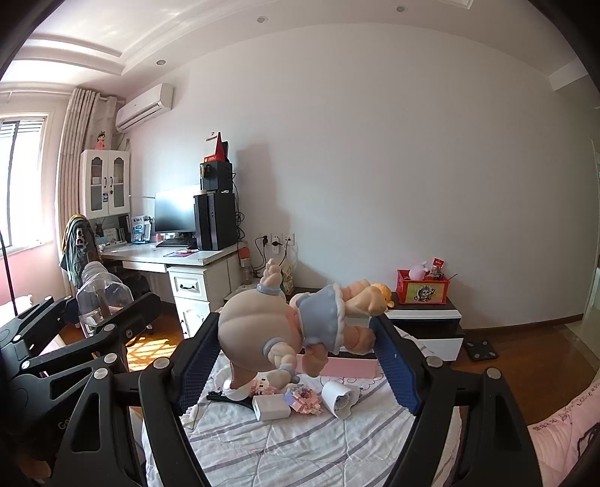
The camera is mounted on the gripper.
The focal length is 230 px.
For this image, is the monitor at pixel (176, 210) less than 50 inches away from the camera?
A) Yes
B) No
B)
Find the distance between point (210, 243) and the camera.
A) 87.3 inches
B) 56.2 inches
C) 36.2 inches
B)
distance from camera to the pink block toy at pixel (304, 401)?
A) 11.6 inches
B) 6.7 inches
A)
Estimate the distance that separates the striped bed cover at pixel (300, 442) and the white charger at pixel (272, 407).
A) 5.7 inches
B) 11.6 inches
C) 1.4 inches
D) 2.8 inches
D)
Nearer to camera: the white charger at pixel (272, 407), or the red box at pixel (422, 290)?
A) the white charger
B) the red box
A)
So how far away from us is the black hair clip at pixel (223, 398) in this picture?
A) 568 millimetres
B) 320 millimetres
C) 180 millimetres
B)
